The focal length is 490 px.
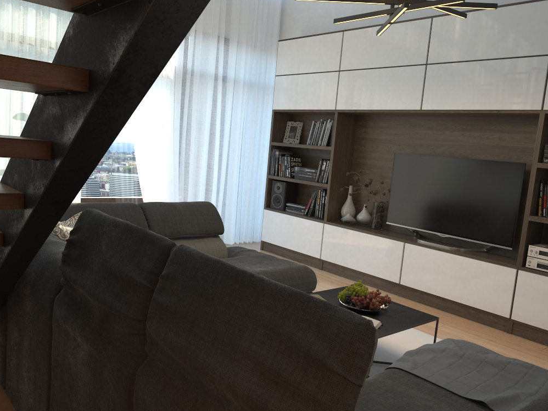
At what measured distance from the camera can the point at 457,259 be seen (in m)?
4.02

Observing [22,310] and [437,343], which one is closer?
[22,310]

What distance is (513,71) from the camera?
3.66 metres

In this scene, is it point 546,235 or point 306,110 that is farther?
point 306,110

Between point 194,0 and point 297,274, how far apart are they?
8.97ft

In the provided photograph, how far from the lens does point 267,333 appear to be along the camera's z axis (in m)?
0.92

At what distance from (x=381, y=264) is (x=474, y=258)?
90 cm

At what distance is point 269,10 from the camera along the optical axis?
596cm

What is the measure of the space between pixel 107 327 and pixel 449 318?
10.6ft

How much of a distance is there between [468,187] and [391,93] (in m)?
1.11

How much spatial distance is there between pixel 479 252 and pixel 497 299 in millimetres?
470

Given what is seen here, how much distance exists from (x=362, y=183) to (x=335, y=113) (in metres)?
0.79

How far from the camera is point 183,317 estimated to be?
110cm

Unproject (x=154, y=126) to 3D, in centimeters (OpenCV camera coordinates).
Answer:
(-124, -82, 505)

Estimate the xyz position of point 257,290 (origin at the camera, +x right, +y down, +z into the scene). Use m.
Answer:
(-0.03, 0.17, 0.98)

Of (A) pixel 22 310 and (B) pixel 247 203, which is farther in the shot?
(B) pixel 247 203

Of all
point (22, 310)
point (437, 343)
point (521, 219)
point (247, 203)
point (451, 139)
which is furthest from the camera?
point (247, 203)

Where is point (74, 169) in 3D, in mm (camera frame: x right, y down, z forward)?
(-537, -98, 1316)

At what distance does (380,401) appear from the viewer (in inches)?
66.7

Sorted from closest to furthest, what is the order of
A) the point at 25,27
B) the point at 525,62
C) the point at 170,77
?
1. the point at 25,27
2. the point at 525,62
3. the point at 170,77

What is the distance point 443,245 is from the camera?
4.33m

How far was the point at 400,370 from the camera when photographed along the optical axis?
194 centimetres

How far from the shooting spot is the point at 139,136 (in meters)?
5.00
